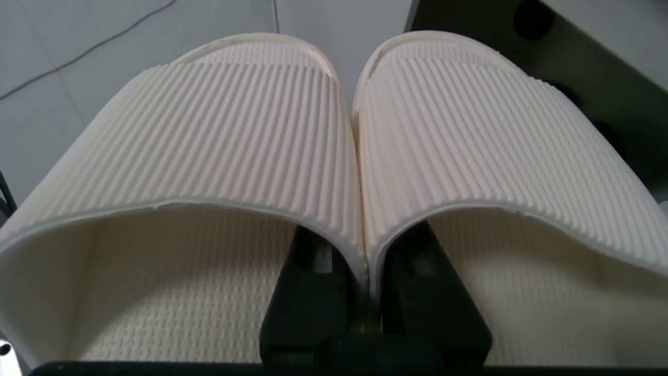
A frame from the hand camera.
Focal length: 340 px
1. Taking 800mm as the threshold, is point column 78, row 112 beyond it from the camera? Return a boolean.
true
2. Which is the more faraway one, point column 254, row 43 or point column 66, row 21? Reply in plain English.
Between point column 254, row 43 and point column 66, row 21, the greater distance from the camera belongs to point column 66, row 21.
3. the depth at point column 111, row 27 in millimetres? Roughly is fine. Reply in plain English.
Point column 111, row 27 has a depth from the camera of 1167mm.
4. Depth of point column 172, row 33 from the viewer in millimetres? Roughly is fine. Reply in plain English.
Measured from the camera, point column 172, row 33 is 1141mm away.
